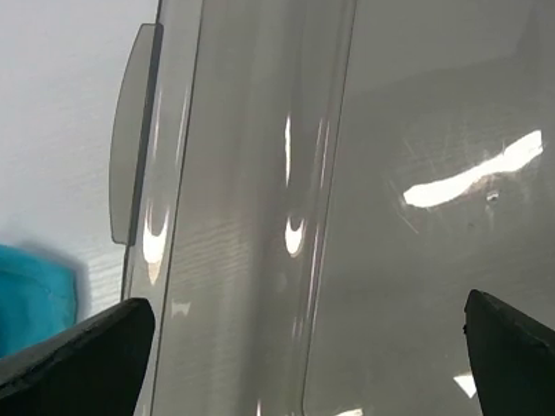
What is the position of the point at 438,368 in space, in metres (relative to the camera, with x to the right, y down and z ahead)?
(0.086, 0.085, 0.279)

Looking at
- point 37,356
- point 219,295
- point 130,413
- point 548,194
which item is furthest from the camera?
point 219,295

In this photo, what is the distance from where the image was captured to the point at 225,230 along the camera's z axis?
309mm

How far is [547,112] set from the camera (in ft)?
0.91

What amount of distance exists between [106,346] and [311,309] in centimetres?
18.5

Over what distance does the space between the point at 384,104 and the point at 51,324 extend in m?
0.23

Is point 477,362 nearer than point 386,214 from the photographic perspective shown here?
Yes

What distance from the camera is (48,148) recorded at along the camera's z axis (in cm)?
33.4

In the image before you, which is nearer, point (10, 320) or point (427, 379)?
point (427, 379)

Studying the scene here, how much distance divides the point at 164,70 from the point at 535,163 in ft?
0.69

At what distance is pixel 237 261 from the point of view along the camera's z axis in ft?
1.00

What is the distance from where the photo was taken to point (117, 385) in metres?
0.13

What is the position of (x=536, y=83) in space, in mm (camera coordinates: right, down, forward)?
(137, -66, 279)

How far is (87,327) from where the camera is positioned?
0.12 m

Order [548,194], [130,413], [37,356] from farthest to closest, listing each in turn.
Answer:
1. [548,194]
2. [130,413]
3. [37,356]

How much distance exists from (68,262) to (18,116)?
9.2 cm

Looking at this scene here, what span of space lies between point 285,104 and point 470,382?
0.18 m

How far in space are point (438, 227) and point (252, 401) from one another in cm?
14.0

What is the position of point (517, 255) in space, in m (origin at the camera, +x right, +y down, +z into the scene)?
(0.126, 0.025, 0.275)

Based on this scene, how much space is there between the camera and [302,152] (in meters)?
0.30

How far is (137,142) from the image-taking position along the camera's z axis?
323mm

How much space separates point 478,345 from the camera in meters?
0.13

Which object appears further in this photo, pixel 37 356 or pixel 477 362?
pixel 477 362
